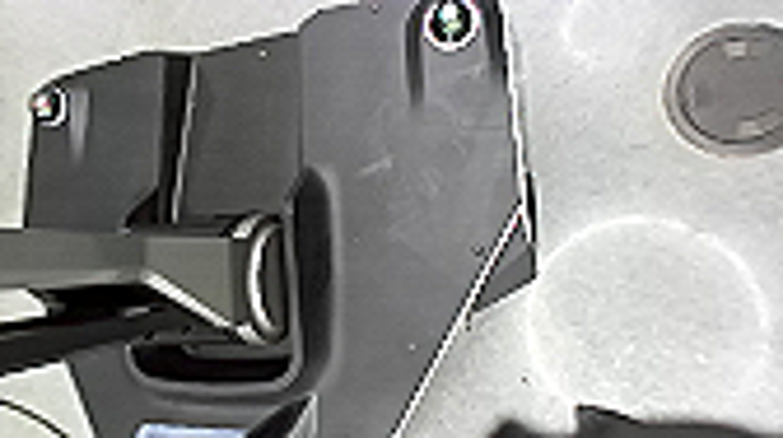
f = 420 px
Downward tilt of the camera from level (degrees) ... 78°
